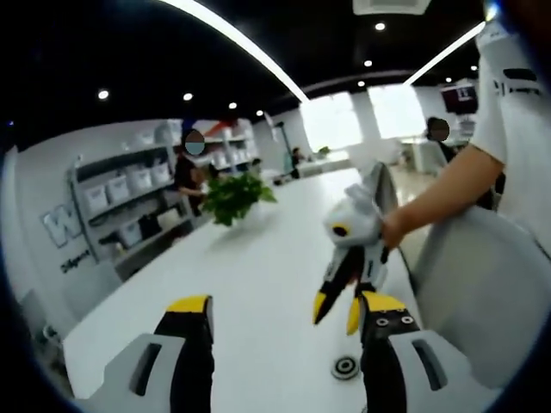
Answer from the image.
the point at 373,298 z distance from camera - 9.6 centimetres
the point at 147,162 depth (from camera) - 211.5 centimetres
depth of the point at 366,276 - 21.1 centimetres
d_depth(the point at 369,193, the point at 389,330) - 16.7 centimetres
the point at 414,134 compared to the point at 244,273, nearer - the point at 244,273
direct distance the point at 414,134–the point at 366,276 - 558.2 centimetres
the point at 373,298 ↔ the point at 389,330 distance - 3.5 centimetres
